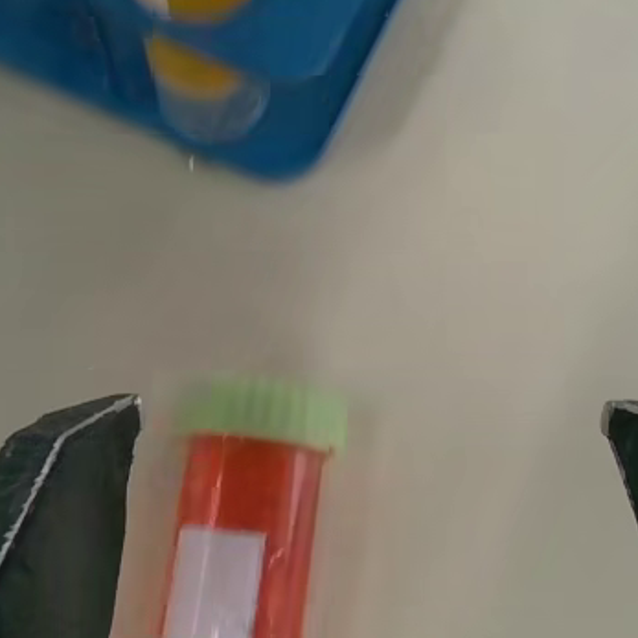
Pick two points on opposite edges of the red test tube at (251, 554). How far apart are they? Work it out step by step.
Actual size ~ 2.9 cm
Opposite edges: (174, 546), (309, 560)
Size in pixels = sqrt((309 - 174)**2 + (560 - 546)**2) = 136 px
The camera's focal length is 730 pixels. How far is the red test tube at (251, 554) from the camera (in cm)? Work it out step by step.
Depth = focal length * actual size / size in pixels = 730 * 2.9 / 136 = 15.6 cm
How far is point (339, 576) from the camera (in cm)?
16.9
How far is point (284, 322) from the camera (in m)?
0.185
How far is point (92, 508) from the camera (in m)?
0.080
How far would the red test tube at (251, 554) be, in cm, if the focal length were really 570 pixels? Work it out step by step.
Depth = focal length * actual size / size in pixels = 570 * 2.9 / 136 = 12.2 cm
